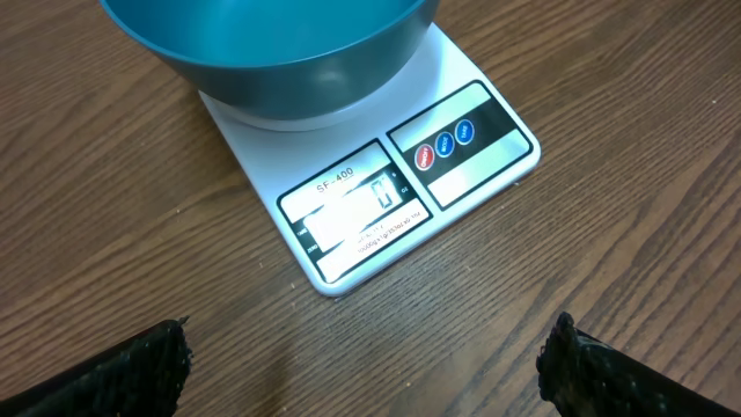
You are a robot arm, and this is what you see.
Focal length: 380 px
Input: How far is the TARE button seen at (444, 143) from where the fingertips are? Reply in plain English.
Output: The gap from the gripper tips to the TARE button seen at (444, 143) is around 5.8 in.
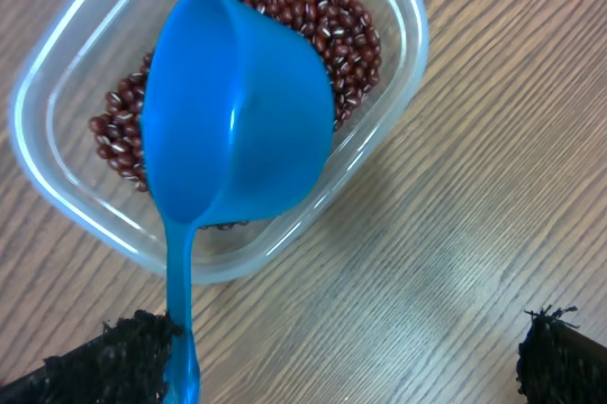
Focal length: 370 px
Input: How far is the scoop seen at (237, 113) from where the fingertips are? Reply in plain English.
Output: The gap from the gripper tips to the scoop seen at (237, 113) is around 2.9 in.
